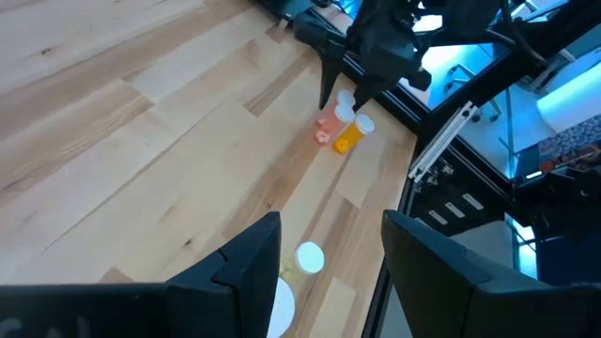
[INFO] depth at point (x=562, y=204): 0.528 metres
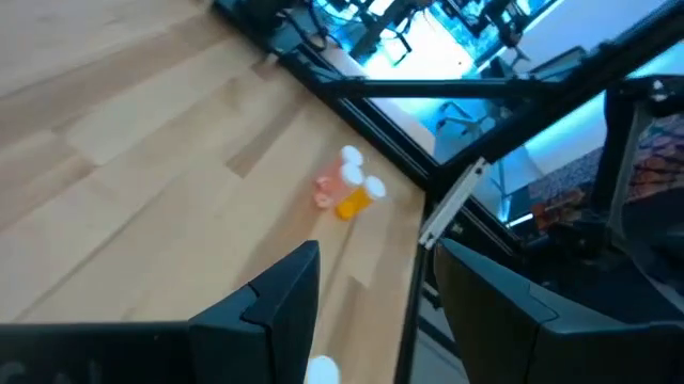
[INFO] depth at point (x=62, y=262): 0.220 metres
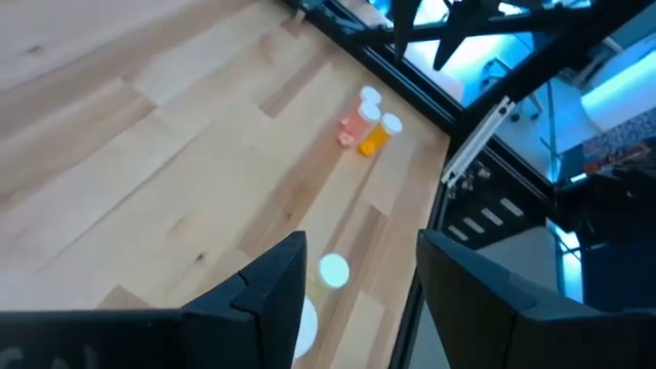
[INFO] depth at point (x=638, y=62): 2.682 metres
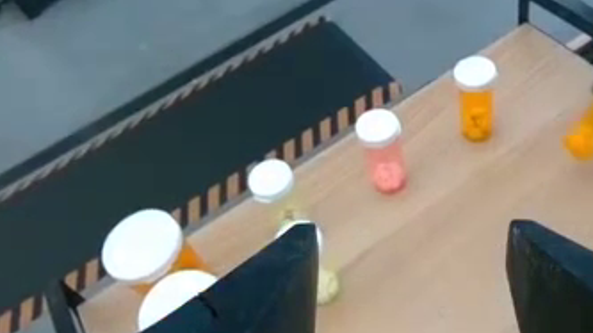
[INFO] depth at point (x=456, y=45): 1.791 metres
